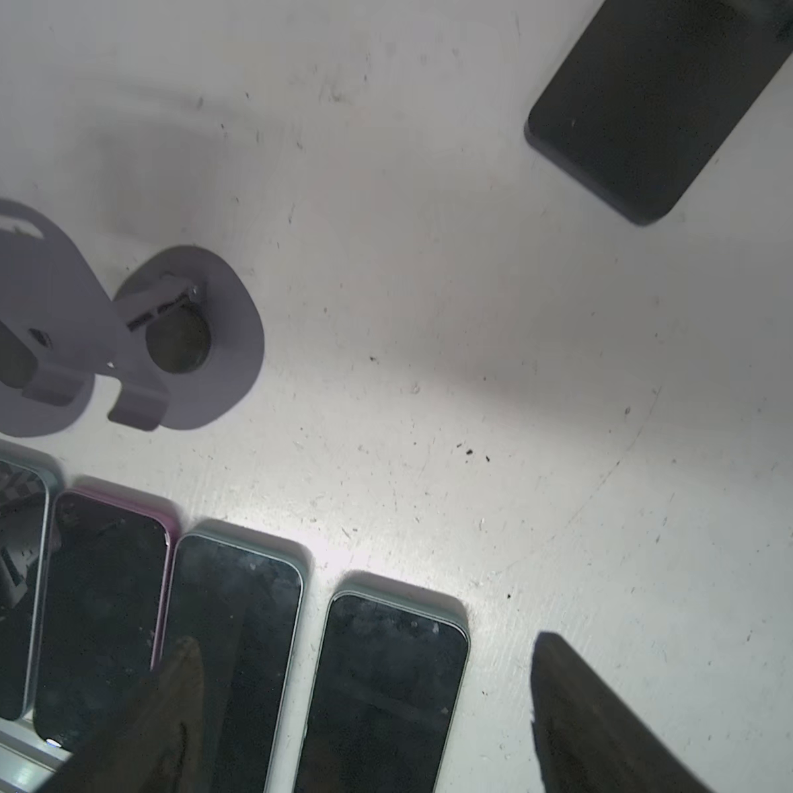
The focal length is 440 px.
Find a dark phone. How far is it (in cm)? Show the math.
Position in the image: (666, 70)
Endpoints: (582, 35), (722, 142)
Span in the image = √((722 − 582)² + (142 − 35)²) = 176 px
Physical span ≈ 7.0 cm
Distance from the camera = focal length × physical span / span in the image = 440 × 7.0 / 176 = 17.5 cm
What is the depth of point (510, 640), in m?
0.212
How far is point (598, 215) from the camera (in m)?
0.196
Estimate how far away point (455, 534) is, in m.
0.213
